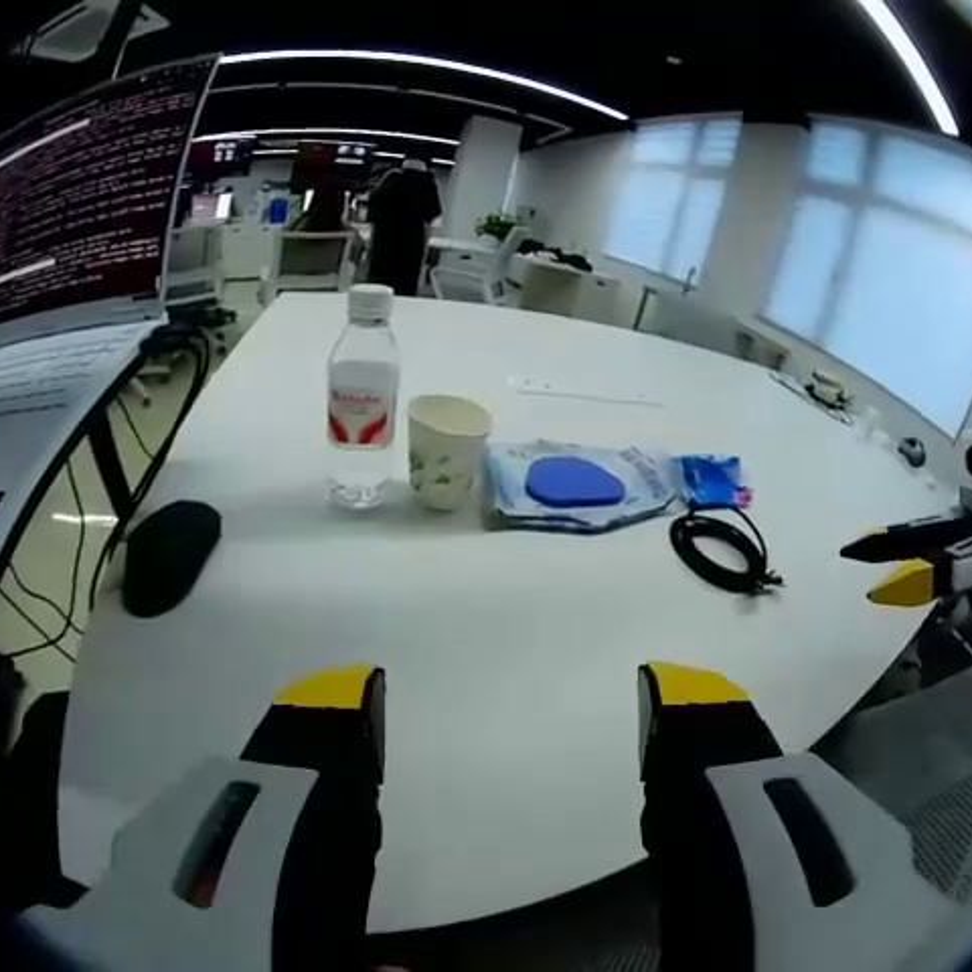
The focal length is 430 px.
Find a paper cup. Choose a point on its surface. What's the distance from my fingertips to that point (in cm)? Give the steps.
Where the fingertips would meet: pixel (503, 647), depth ~ 12.4 cm
Paper cup: pixel (444, 450), depth ~ 31.9 cm
Ahead = object depth - fingertip depth = 31.9 - 12.4 = 19.5 cm
Right of the fingertips ~ -4.8 cm
Down from the fingertips ~ -7.4 cm
Straight-line distance = sqrt(ahead**2 + right**2 + down**2) = sqrt(19.5**2 + (-4.8)**2 + (-7.4)**2) = 21.4 cm
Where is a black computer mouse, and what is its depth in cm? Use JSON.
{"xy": [171, 555], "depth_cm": 21.7}
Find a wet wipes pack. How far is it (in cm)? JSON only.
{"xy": [578, 484], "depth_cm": 41.8}
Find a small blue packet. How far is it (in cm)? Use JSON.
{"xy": [711, 478], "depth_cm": 49.8}
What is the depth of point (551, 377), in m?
0.71
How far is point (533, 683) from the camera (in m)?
0.24
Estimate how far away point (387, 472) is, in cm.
33.7
